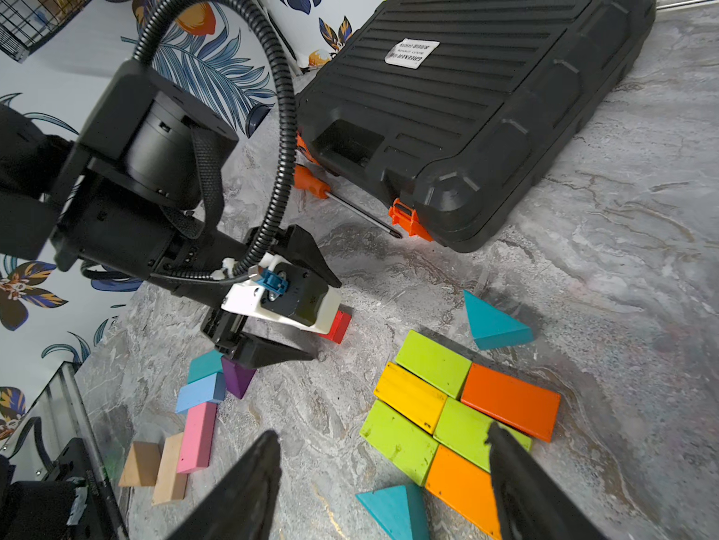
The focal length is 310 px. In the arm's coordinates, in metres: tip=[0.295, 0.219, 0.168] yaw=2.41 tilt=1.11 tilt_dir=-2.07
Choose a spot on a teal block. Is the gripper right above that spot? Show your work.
Teal block: at (497, 332)
Where the gripper would land: (478, 475)
Offset right in the picture: about 0.030 m
Offset up in the picture: about 0.081 m
Picture right, in the arm's axes = (cos(yaw), sin(yaw)) = (cos(2.41), sin(2.41)) = (-0.744, 0.668)
Picture up, in the arm's axes = (-sin(yaw), cos(yaw)) = (-0.668, -0.744)
Move = offset right * picture right + offset up * picture up = 0.030 * (-0.744, 0.668) + 0.081 * (-0.668, -0.744) = (-0.076, -0.040) m
Target = tip + move = (0.295, 0.219) + (-0.076, -0.040) = (0.219, 0.179) m
Distance to move = sqrt((-0.076)^2 + (-0.040)^2) = 0.086 m
Lined up (within 0.02 m)? 0.086 >= 0.02, so no
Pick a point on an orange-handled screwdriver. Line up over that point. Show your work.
Orange-handled screwdriver: at (309, 183)
Where the gripper would land: (478, 475)
Offset right in the picture: about -0.184 m
Offset up in the picture: about 0.332 m
Picture right, in the arm's axes = (cos(yaw), sin(yaw)) = (cos(2.41), sin(2.41)) = (-0.744, 0.668)
Picture up, in the arm's axes = (-sin(yaw), cos(yaw)) = (-0.668, -0.744)
Move = offset right * picture right + offset up * picture up = -0.184 * (-0.744, 0.668) + 0.332 * (-0.668, -0.744) = (-0.085, -0.370) m
Target = tip + move = (0.295, 0.219) + (-0.085, -0.370) = (0.210, -0.151) m
Distance to move = sqrt((-0.085)^2 + (-0.370)^2) = 0.380 m
Lined up before the move (within 0.02 m)? 0.380 >= 0.02, so no
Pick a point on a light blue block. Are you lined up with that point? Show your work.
Light blue block: at (207, 389)
Where the gripper would land: (478, 475)
Offset right in the picture: about -0.291 m
Offset up in the picture: about 0.080 m
Picture right, in the arm's axes = (cos(yaw), sin(yaw)) = (cos(2.41), sin(2.41)) = (-0.744, 0.668)
Picture up, in the arm's axes = (-sin(yaw), cos(yaw)) = (-0.668, -0.744)
Move = offset right * picture right + offset up * picture up = -0.291 * (-0.744, 0.668) + 0.080 * (-0.668, -0.744) = (0.163, -0.254) m
Target = tip + move = (0.295, 0.219) + (0.163, -0.254) = (0.458, -0.035) m
Distance to move = sqrt(0.163^2 + (-0.254)^2) = 0.302 m
Lined up (within 0.02 m)? 0.302 >= 0.02, so no
